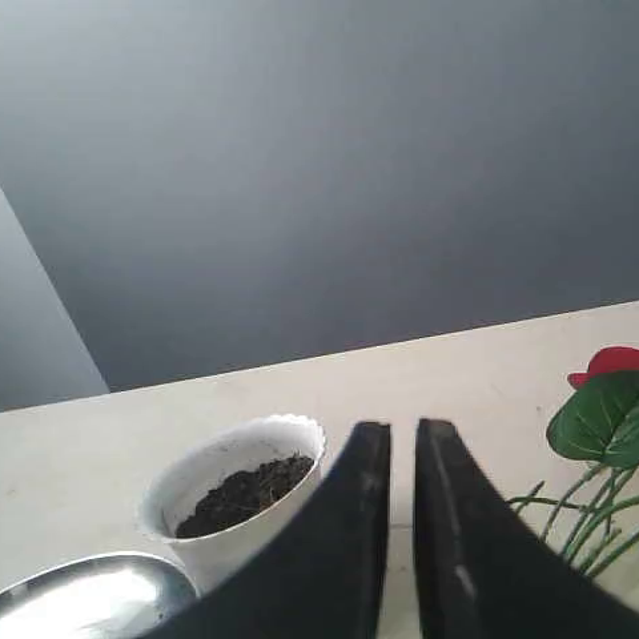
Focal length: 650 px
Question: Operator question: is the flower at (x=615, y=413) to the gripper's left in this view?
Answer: No

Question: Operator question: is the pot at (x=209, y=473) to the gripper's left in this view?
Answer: Yes

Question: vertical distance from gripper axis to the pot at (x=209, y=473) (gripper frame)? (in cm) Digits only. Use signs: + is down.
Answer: +21.1

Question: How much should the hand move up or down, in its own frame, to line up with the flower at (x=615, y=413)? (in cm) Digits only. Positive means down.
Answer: +13.4

